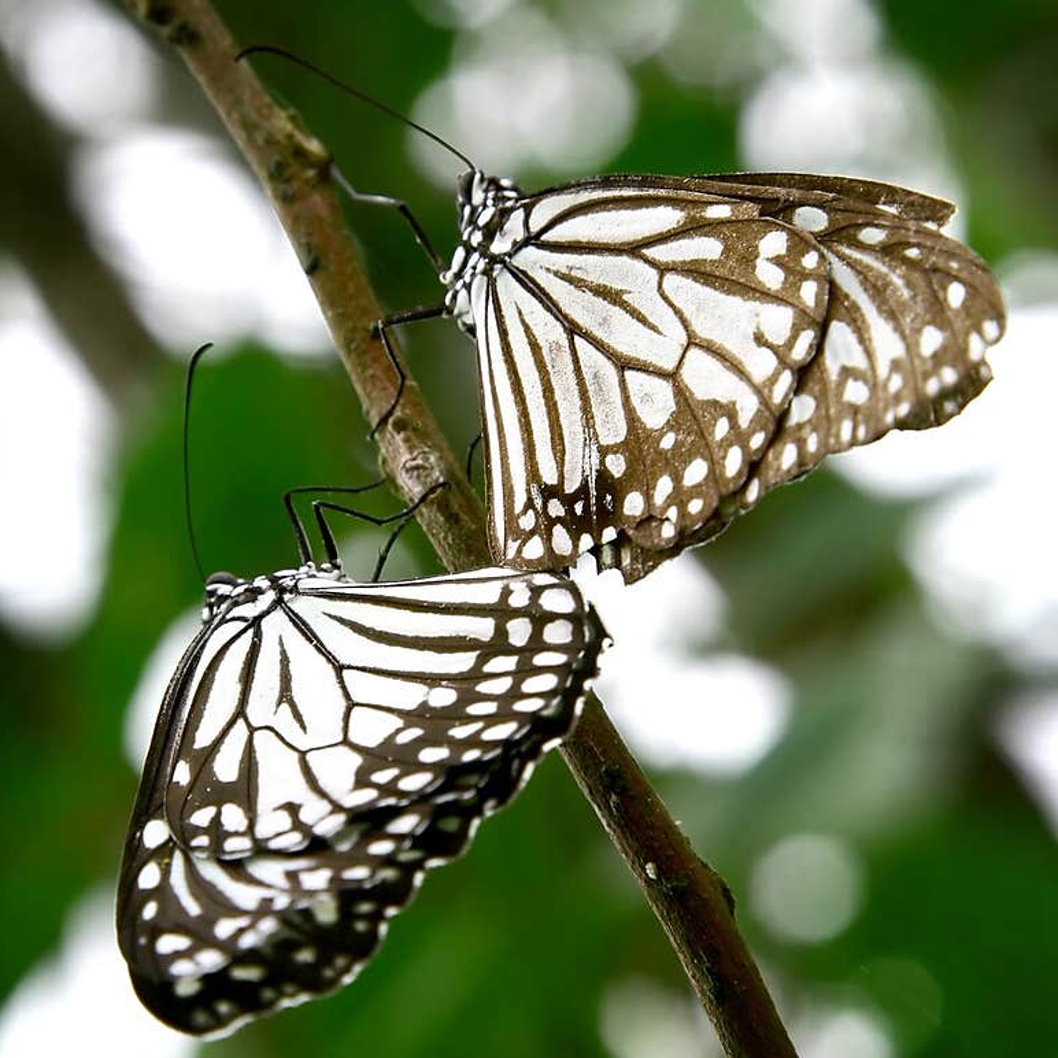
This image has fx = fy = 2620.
Q: Which sits in front relative to the camera, pixel x=710, y=912 or the lower butterfly @ x=330, y=773?
A: Pixel x=710, y=912 is closest.
Q: Checking: how far is the pair of butterflies from my camera right now?
A: I'd say 22.8 cm.
Q: How far from the camera would you say pixel x=720, y=213 is?
A: Estimated at 22.7 cm.
